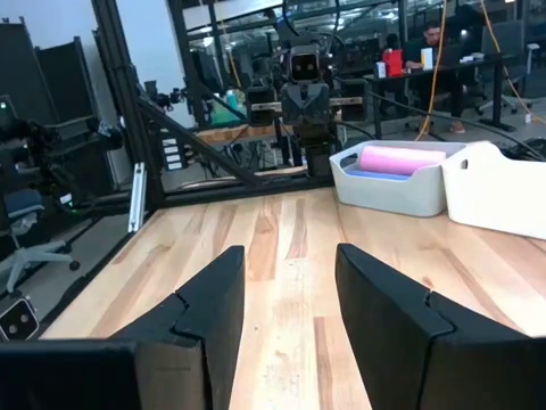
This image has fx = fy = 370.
more remote of pixel [257, 346] and pixel [394, 75]	Pixel [394, 75].
